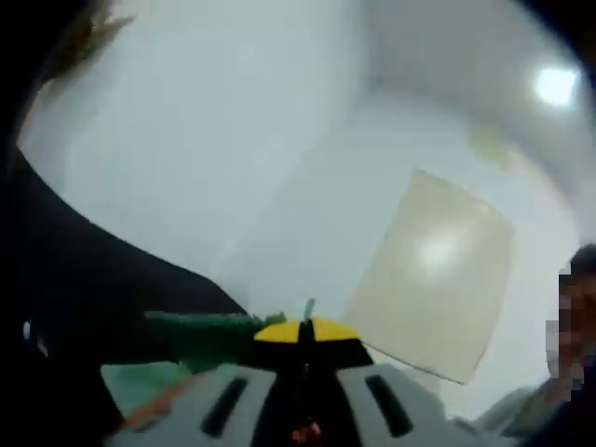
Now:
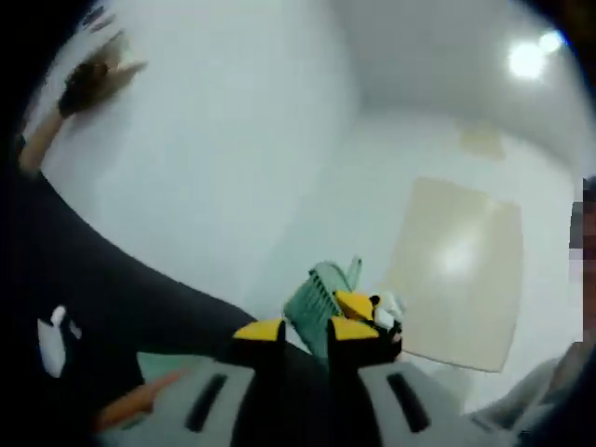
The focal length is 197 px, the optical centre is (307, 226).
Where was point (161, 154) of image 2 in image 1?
[185, 90]
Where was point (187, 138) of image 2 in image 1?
[216, 78]
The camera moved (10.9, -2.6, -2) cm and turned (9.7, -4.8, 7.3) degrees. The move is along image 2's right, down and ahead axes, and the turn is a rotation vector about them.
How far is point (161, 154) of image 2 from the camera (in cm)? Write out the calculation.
Match in image 1: (185, 90)
Lens distortion: too large to triangulate
Depth by eye ≈ 40.6 cm
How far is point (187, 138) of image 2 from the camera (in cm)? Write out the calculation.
Match in image 1: (216, 78)
Lens distortion: too large to triangulate
Depth by eye ≈ 45.8 cm
